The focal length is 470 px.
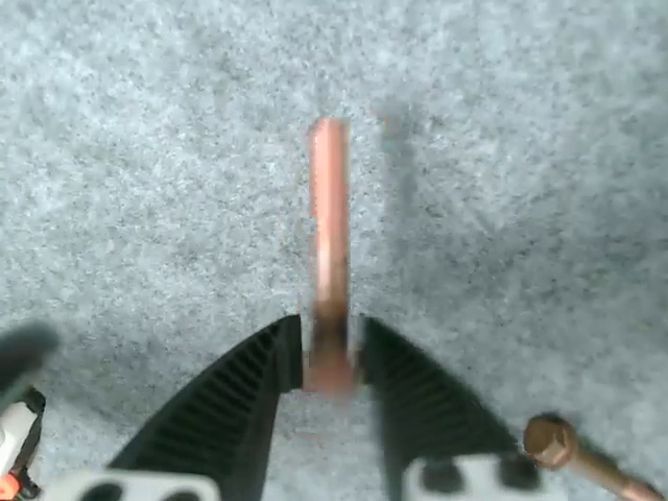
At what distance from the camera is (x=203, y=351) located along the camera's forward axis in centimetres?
18.7

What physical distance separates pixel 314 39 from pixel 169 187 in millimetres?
65

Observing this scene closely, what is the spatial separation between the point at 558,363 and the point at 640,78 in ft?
0.326

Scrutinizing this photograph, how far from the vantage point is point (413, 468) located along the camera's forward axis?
7.5 cm

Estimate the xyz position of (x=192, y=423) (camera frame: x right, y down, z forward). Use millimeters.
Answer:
(-26, 33, 90)

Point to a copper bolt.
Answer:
(329, 230)

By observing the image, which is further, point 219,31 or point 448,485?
point 219,31

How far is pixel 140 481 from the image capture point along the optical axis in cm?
7.3

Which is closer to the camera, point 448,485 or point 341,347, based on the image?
point 448,485

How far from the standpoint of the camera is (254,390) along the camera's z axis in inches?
4.03

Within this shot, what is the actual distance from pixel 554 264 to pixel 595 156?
0.120 feet

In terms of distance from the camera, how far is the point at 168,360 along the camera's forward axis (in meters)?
0.191

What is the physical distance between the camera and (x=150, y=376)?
0.645 ft

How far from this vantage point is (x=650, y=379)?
0.173 metres

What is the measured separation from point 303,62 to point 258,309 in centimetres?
8.8

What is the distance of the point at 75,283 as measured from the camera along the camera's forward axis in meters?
0.174

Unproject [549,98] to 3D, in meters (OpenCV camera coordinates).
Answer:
(0.060, -0.042, 0.130)

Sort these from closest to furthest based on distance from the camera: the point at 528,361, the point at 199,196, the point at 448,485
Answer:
1. the point at 448,485
2. the point at 199,196
3. the point at 528,361
